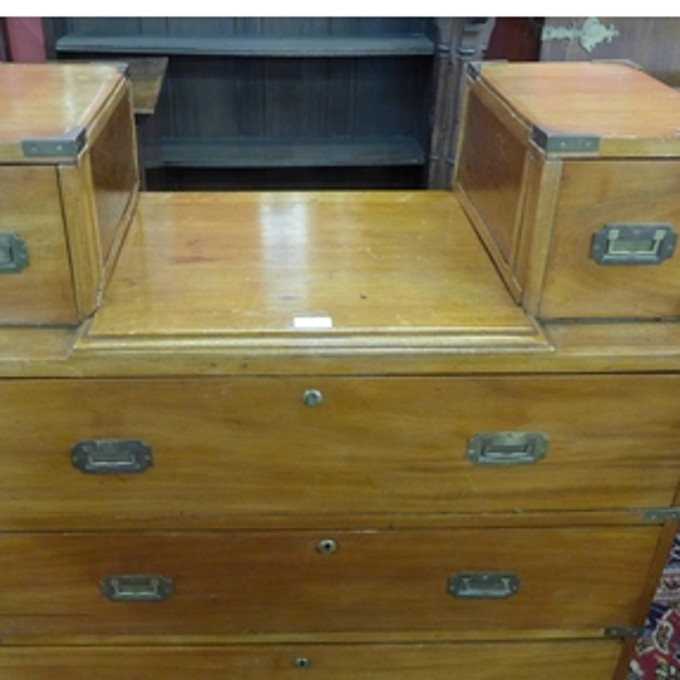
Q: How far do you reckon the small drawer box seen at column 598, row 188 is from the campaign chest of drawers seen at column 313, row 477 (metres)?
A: 0.4m
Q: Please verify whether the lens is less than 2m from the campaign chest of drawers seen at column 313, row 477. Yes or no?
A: yes
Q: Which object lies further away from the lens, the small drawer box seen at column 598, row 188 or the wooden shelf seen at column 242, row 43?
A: the wooden shelf
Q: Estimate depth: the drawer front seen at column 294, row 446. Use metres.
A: 1.2m
